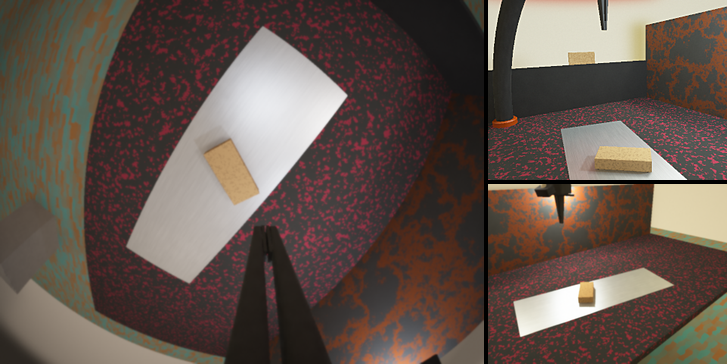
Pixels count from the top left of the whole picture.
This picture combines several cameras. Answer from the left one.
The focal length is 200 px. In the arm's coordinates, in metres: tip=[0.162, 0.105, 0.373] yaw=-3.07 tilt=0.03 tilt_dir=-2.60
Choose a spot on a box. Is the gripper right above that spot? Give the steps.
Box: at (231, 171)
Going straight down, the gripper lands at: (249, 137)
Gap right in the image: about -0.036 m
Gap up in the image: about -0.065 m
Image right, in the arm's axes = (cos(yaw), sin(yaw)) = (cos(-3.07), sin(-3.07)) = (-0.997, -0.072)
Image up, in the arm's axes = (-sin(yaw), cos(yaw)) = (0.072, -0.997)
Move = gap right * image right + gap up * image up = -0.036 * (-0.997, -0.072) + (-0.065) * (0.072, -0.997) = (0.031, 0.067) m
Target = tip + move = (0.162, 0.105) + (0.031, 0.067) = (0.193, 0.172) m
Distance to move = sqrt(0.031^2 + 0.067^2) = 0.074 m
Lined up (within 0.02 m)? 0.074 >= 0.02, so no
